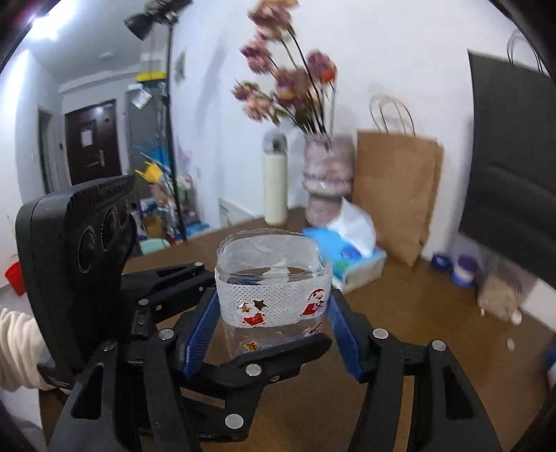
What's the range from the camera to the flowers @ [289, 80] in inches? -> 13.8in.
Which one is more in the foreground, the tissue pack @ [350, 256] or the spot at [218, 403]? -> It's the spot at [218, 403].
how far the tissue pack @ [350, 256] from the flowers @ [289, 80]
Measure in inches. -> The distance is about 14.2in.
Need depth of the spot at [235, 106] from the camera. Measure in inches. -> Looks like 35.3in.
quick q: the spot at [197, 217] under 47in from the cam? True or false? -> False
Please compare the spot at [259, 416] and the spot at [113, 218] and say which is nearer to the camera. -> I'd say the spot at [113, 218].
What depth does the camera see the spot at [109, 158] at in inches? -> Looks like 112.7in.
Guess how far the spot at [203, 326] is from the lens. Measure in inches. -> The depth is 3.6in.
